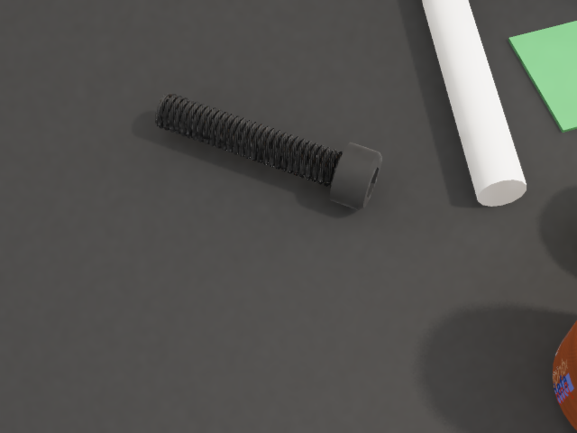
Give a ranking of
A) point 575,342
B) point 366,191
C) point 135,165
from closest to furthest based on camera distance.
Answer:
point 575,342, point 366,191, point 135,165

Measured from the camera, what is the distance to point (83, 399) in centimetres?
39.4

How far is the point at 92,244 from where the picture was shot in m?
0.43

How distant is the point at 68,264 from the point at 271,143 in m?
0.12

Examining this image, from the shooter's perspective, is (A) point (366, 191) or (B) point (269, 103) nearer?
(A) point (366, 191)

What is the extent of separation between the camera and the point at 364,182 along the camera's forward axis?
420 mm

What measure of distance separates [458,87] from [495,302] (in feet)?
0.38

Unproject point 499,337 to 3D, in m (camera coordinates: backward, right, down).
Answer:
(-0.409, 0.099, 0.057)

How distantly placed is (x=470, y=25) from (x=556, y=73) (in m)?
0.06

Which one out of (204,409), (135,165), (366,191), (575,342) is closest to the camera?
(575,342)

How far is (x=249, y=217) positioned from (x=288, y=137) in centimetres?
4.5

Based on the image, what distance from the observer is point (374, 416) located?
0.39 metres

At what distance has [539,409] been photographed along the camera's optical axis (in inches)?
15.41

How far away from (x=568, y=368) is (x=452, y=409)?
0.06 meters

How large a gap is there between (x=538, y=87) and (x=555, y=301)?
0.427 ft

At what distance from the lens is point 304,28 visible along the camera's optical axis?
507 millimetres

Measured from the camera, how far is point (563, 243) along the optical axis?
43.5 cm

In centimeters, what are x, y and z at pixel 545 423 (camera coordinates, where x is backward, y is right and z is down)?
(-38.8, 11.5, 9.3)

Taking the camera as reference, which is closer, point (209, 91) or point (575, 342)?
point (575, 342)

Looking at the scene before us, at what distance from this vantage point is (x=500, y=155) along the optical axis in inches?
16.97

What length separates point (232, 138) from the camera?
44.3 cm

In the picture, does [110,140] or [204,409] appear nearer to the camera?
[204,409]

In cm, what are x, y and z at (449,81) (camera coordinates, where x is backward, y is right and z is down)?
(-46.6, 8.6, -7.2)
